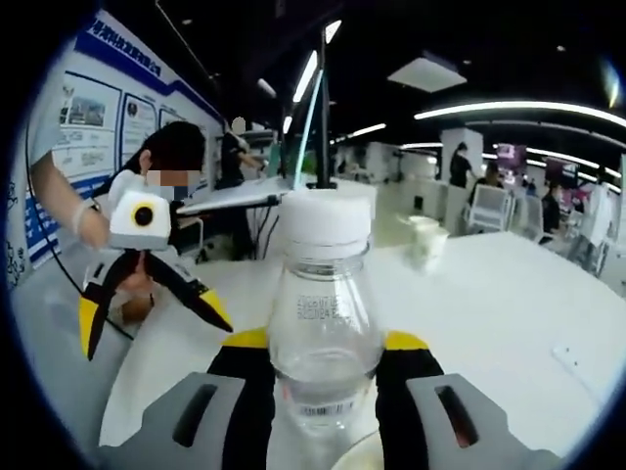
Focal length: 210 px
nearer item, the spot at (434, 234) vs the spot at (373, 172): The spot at (434, 234)
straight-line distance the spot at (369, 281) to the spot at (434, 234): 0.160 meters
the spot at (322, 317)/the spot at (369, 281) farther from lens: The spot at (369, 281)
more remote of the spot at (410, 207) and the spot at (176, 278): The spot at (410, 207)
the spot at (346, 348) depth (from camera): 0.073 meters
